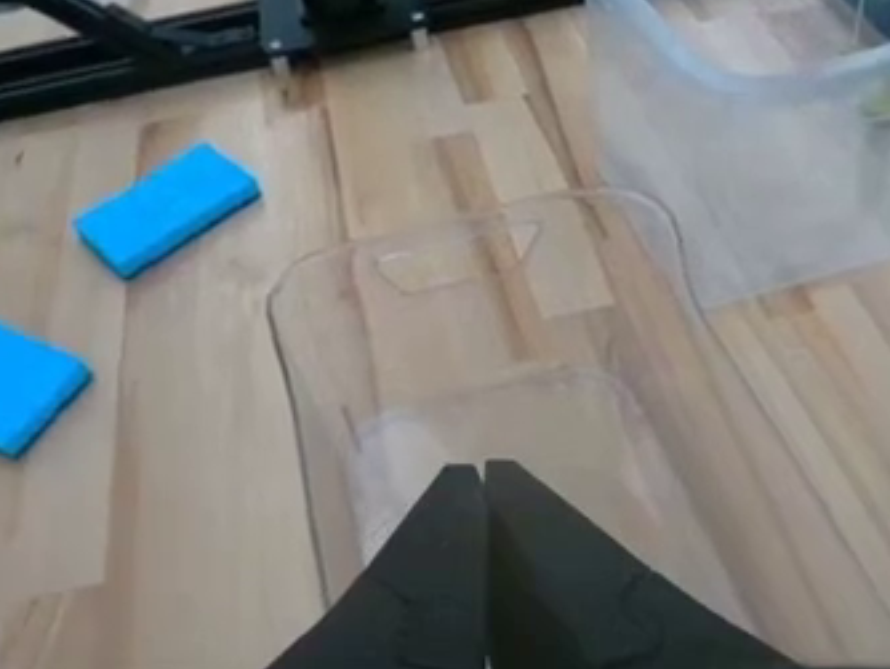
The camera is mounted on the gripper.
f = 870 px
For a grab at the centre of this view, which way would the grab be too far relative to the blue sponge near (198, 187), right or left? right
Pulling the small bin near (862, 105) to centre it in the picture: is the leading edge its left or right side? left
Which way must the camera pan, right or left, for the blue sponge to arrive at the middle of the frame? left
